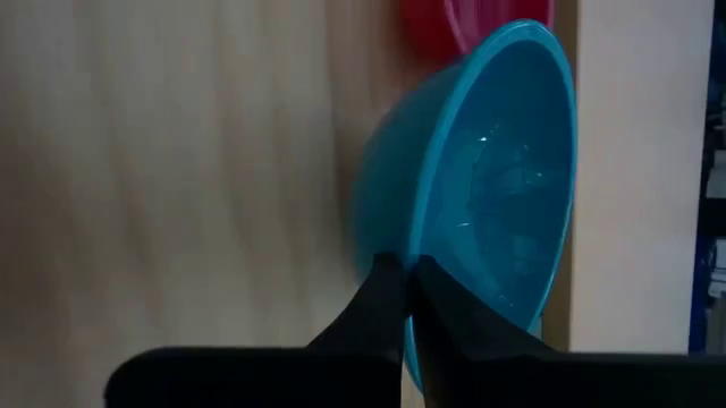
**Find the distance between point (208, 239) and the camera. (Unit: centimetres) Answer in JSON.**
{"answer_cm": 14.2}

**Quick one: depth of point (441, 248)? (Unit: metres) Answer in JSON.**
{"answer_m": 0.177}

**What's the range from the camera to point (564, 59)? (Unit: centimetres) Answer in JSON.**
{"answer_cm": 15.1}

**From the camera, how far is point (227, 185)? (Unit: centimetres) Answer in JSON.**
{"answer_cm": 14.6}

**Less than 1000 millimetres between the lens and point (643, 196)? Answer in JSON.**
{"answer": true}

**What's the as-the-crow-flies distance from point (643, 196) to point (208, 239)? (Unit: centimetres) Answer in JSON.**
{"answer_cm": 53.6}

